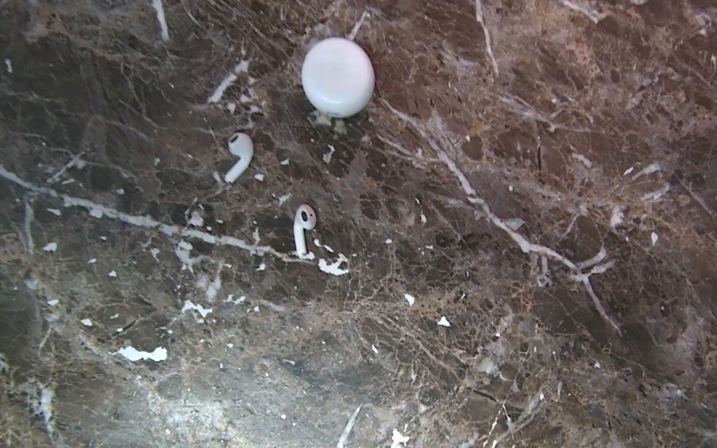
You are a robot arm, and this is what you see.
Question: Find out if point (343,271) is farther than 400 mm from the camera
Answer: No.

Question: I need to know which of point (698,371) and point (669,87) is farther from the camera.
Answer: point (669,87)

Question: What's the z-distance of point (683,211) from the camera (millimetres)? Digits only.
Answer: 255

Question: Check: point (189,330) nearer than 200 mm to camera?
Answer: No.

